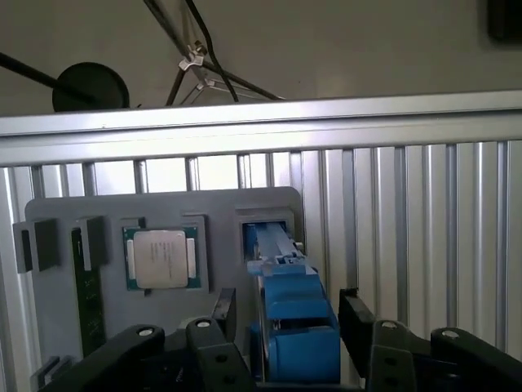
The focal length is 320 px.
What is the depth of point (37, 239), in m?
0.220
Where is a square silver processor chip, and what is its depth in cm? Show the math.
Pixel: (160, 249)
Opposite edges: (159, 231), (162, 288)
Size in pixels = sqrt((162 - 159)**2 + (288 - 231)**2) = 57 px
Actual size ~ 4.2 cm
Depth = focal length * actual size / size in pixels = 320 * 4.2 / 57 = 23.6 cm
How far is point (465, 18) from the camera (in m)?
1.076
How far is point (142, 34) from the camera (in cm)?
104.6
